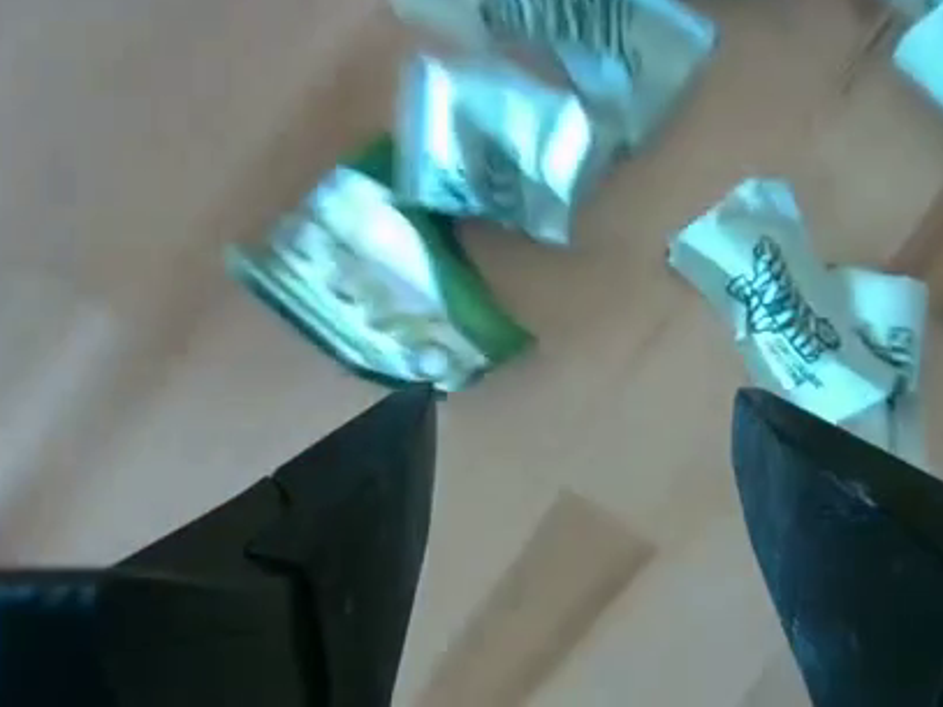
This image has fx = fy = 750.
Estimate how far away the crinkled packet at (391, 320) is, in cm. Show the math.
Real span ≈ 4.4 cm
Opposite edges: (306, 202), (441, 388)
Span in the image = √((441 − 306)² + (388 − 202)²) = 230 px
Distance = focal length × real span / span in the image = 750 × 4.4 / 230 = 14.3 cm
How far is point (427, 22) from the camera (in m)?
0.143
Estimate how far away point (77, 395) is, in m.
0.135
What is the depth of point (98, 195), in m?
0.131
